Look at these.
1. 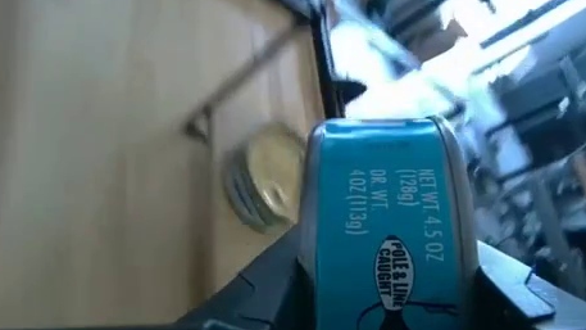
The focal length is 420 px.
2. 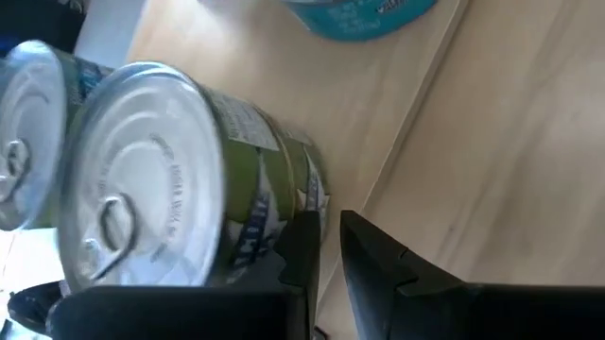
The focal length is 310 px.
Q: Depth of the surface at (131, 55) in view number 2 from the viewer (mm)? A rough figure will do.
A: 204 millimeters
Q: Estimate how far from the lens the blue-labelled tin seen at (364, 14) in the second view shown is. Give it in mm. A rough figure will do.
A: 112 millimeters
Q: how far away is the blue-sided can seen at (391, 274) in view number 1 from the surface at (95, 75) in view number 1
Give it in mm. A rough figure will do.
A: 328 millimeters
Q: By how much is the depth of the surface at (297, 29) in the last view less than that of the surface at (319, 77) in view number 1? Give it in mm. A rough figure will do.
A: 428 millimeters
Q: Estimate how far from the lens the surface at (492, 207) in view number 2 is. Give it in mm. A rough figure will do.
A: 138 millimeters
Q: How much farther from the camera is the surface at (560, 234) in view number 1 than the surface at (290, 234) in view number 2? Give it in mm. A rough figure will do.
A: 2531 millimeters
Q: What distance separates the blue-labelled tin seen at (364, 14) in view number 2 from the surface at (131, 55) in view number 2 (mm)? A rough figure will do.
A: 167 millimeters
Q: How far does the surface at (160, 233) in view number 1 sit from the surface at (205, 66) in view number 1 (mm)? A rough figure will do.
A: 183 millimeters
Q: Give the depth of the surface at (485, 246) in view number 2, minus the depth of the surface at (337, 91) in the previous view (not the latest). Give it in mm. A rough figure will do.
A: -421 millimeters
